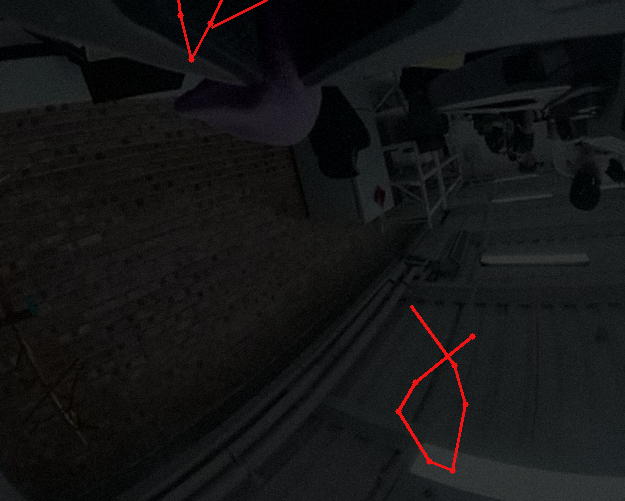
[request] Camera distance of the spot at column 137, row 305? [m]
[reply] 1.29 m
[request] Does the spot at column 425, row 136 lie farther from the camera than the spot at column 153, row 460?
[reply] Yes
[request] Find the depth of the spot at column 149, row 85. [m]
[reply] 0.92 m
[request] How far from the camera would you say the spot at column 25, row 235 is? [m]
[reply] 0.86 m
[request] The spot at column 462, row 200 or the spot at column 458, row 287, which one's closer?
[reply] The spot at column 458, row 287
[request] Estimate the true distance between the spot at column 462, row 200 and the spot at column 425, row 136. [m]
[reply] 2.95 m
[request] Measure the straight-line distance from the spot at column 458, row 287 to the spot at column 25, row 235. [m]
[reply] 3.67 m
